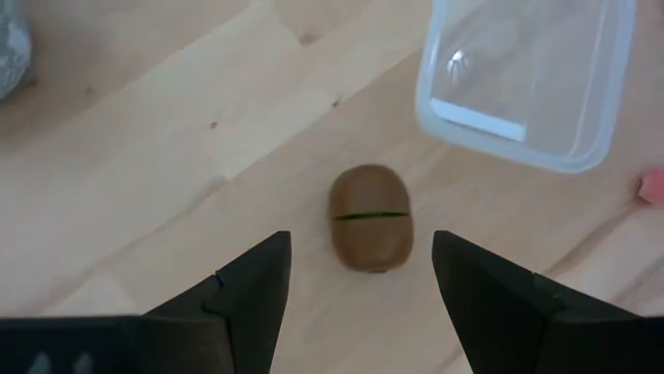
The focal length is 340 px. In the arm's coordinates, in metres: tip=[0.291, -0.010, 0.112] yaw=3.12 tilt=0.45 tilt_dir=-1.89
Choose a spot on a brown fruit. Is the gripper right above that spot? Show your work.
Brown fruit: at (372, 217)
Spot straight below the gripper: (330, 234)
Offset right in the picture ≈ 0.022 m
Offset up in the picture ≈ 0.009 m
Picture right, in the arm's axes = (cos(yaw), sin(yaw)) = (cos(3.12), sin(3.12)) = (-1.000, 0.022)
Picture up, in the arm's axes = (-sin(yaw), cos(yaw)) = (-0.022, -1.000)
Move = offset right × picture right + offset up × picture up = 0.022 × (-1.000, 0.022) + 0.009 × (-0.022, -1.000) = (-0.022, -0.009) m
New position = tip + move = (0.291, -0.010) + (-0.022, -0.009) = (0.269, -0.019) m
Length of the move = √((-0.022)² + (-0.009)²) = 0.024 m
Lined up (within 0.02 m)? 0.024 ≥ 0.02, so no
